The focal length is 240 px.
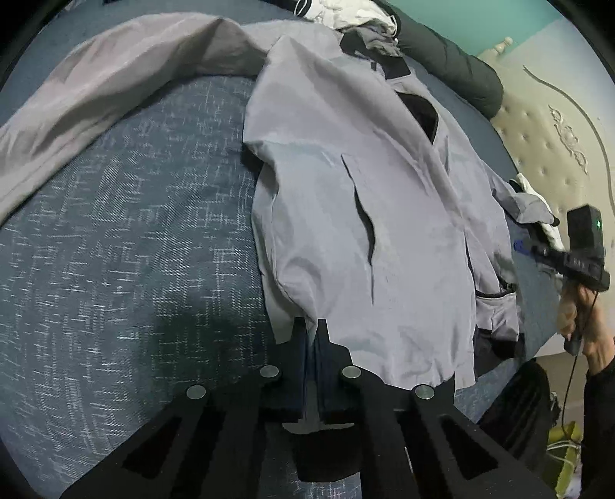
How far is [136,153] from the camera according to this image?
0.129 m

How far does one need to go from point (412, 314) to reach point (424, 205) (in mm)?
117

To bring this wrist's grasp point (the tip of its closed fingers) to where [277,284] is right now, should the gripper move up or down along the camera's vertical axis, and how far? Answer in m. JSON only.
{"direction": "up", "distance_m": 0.023}

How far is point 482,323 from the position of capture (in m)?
0.228

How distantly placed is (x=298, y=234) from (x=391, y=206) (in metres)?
0.098

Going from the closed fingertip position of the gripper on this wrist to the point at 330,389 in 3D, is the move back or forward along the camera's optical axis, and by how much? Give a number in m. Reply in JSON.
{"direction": "back", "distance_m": 0.058}

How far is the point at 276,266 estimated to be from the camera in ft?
0.438

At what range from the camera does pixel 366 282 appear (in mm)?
152

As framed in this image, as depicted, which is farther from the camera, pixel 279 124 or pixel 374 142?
pixel 374 142

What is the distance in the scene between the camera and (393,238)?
180 mm

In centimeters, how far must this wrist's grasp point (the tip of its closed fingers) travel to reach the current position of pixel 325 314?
1.2

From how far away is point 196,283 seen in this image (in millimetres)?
131

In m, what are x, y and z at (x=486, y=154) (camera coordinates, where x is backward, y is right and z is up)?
(-0.583, 0.616, 0.379)

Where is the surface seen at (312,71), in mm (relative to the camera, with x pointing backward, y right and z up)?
(-173, 4, 185)

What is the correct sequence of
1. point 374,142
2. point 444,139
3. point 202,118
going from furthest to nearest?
point 444,139
point 374,142
point 202,118

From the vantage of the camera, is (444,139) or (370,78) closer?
(370,78)

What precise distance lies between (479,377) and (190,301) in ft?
1.079

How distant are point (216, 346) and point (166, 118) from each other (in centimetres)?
18.7

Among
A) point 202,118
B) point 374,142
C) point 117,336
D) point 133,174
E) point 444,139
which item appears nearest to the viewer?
point 117,336

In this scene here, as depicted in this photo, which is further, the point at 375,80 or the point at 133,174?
the point at 375,80

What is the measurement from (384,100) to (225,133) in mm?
151

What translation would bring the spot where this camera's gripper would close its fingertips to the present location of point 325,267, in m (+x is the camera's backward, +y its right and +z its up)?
(-0.005, 0.010, 0.033)

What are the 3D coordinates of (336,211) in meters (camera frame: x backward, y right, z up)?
(-0.159, 0.019, 0.036)

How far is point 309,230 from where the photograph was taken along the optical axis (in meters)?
0.139

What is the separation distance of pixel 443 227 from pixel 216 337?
0.767 ft

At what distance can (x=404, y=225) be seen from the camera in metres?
0.192

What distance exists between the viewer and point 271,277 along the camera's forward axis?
0.146 metres
